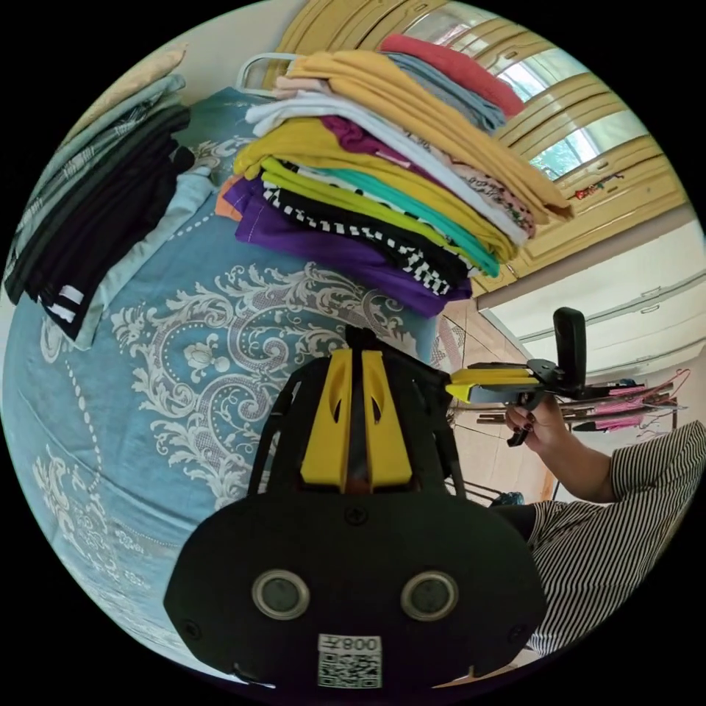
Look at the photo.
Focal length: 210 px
closer to viewer the spot at pixel column 348, row 264 vs the spot at pixel column 228, row 284: The spot at pixel column 228, row 284
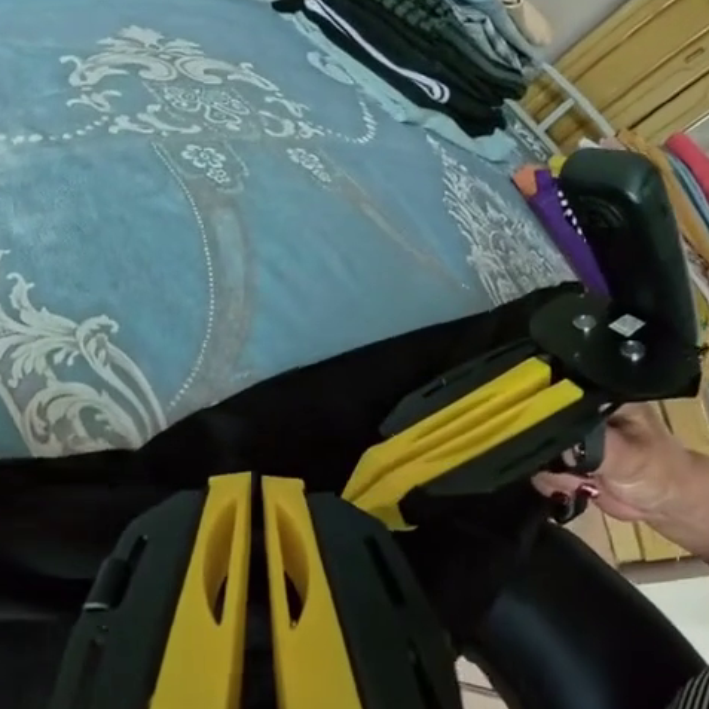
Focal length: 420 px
closer to viewer the spot at pixel column 425, row 335 vs the spot at pixel column 382, row 694: The spot at pixel column 382, row 694
